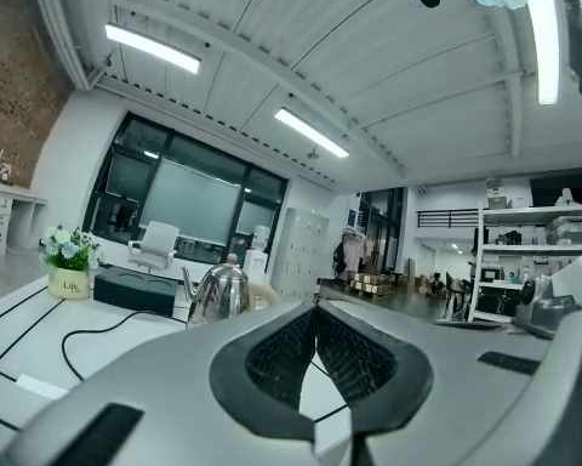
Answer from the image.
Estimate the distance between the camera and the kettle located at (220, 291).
Around 0.38m.

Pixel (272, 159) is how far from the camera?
Around 3.62m.

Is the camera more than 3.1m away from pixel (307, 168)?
Yes.

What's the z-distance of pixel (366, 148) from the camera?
Around 2.38m.

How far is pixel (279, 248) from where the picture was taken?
Around 3.77m.

